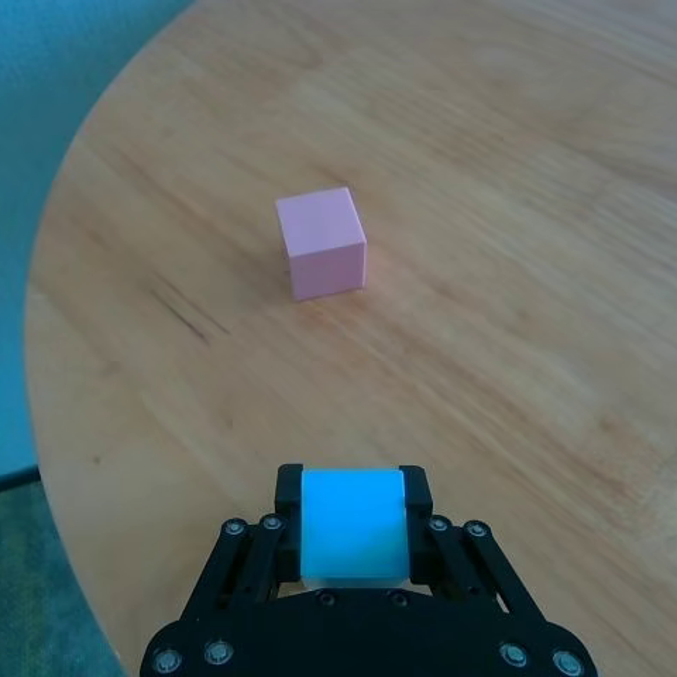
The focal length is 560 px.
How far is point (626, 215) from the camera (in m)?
0.246
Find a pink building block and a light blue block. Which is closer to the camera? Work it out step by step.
Pink building block: pixel (325, 236), depth ≈ 21.0 cm
Light blue block: pixel (353, 508), depth ≈ 15.0 cm
Depths: 15.0 < 21.0
Closer to the camera: light blue block
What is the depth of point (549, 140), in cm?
27.2
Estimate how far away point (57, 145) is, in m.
0.472
